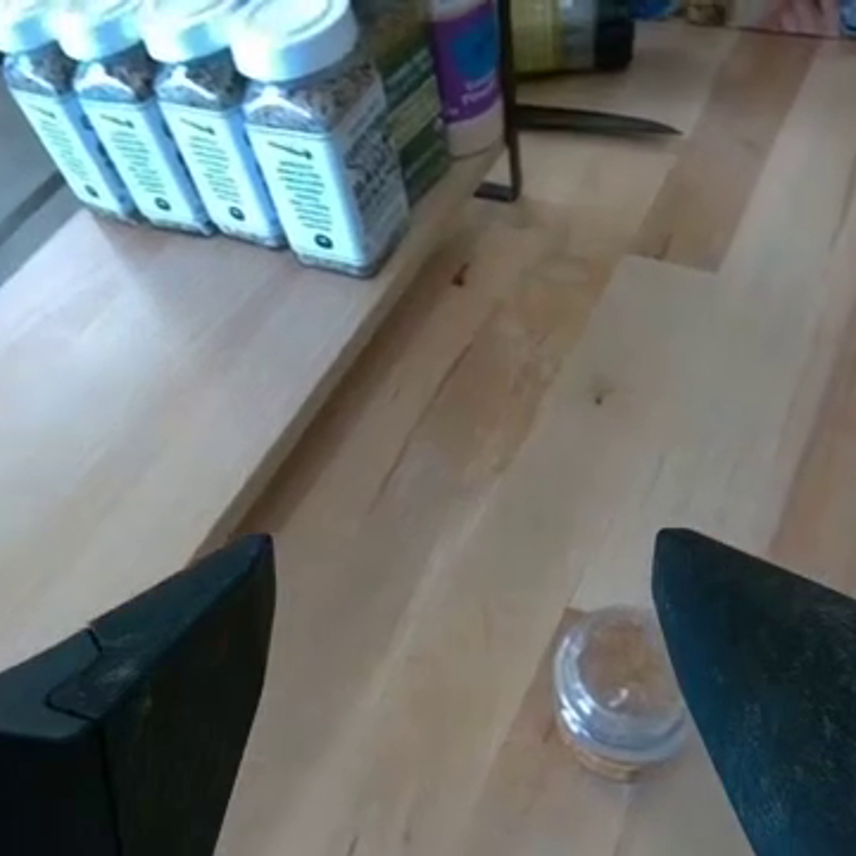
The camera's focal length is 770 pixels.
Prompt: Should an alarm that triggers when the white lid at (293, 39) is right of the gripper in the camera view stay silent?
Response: yes

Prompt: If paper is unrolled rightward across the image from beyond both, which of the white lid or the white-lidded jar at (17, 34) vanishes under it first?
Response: the white-lidded jar

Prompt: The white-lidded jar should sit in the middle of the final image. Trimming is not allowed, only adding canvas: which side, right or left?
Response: left

